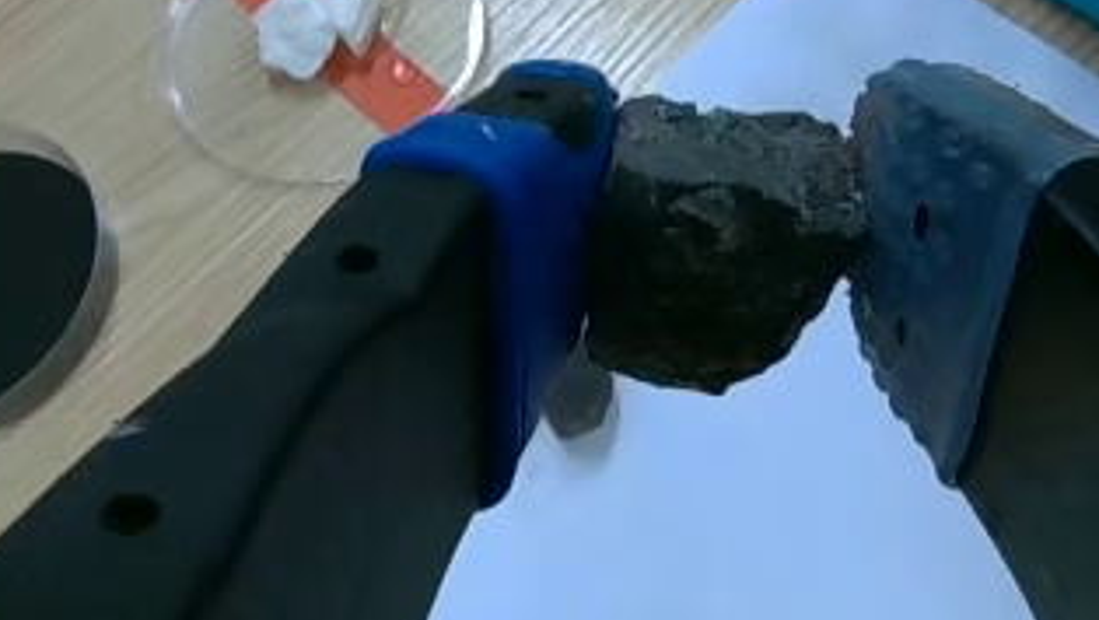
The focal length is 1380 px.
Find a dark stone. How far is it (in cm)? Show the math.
Location: (726, 236)
Edge pixels: (593, 235), (847, 261)
Size in pixels = √((847 - 593)² + (261 - 235)²) = 255 px
True size ≈ 2.3 cm
Depth = focal length · true size / size in pixels = 1380 · 2.3 / 255 = 12.4 cm
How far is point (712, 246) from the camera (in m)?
0.12
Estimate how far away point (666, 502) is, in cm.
30.8
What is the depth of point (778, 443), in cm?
31.2
